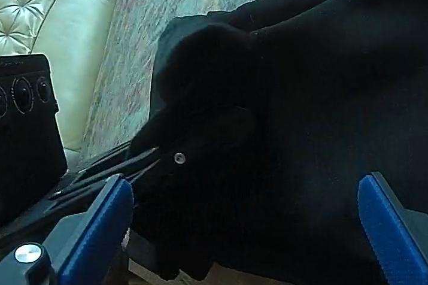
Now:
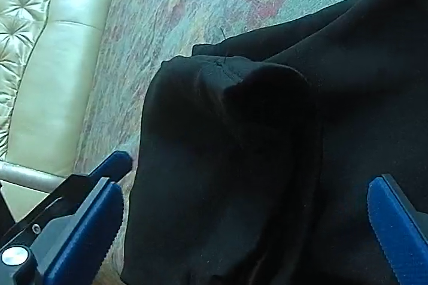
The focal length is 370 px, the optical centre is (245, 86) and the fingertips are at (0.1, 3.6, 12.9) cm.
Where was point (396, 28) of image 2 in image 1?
out of view
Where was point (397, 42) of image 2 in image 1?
out of view
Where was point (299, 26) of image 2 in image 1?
out of view
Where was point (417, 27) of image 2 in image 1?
out of view
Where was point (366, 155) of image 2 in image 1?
[381, 127]
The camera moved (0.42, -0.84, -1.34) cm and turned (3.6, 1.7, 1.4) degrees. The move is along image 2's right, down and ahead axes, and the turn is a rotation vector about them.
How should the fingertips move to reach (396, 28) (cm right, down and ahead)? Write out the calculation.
In image 1: out of view, so can't triangulate
Estimated depth ≈ 15.7 cm
Right of the camera ≈ 6.9 cm
Down from the camera ≈ -2.6 cm
Offset = (right, down, depth) − fingertips = (6.9, -2.6, 15.7) − (0.1, 3.6, 12.9) = (6.8, -6.2, 2.8) cm
Would the fingertips close on that exact spot? no
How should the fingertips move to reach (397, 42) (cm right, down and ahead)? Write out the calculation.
In image 1: out of view, so can't triangulate
Estimated depth ≈ 15.8 cm
Right of the camera ≈ 6.9 cm
Down from the camera ≈ -2.0 cm
Offset = (right, down, depth) − fingertips = (6.9, -2.0, 15.8) − (0.1, 3.6, 12.9) = (6.8, -5.6, 2.9) cm
Would the fingertips close on that exact spot? no
